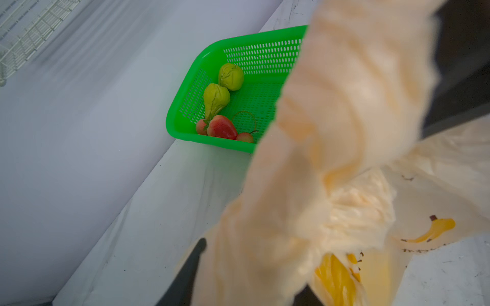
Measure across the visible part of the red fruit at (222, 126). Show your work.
True size ≈ 6.1 cm
Opposite edges: (209, 124), (235, 128)
Apparent size = sqrt((235 - 209)^2 + (128 - 124)^2) = 26 px
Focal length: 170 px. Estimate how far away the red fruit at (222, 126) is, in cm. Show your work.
Distance = focal length * true size / apparent size = 170 * 6.1 / 26 = 39.9 cm
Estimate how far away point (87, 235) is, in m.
0.46
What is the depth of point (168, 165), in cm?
47.2
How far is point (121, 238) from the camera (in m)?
0.44
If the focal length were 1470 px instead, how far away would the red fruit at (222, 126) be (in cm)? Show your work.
Distance = focal length * true size / apparent size = 1470 * 6.1 / 26 = 344.9 cm
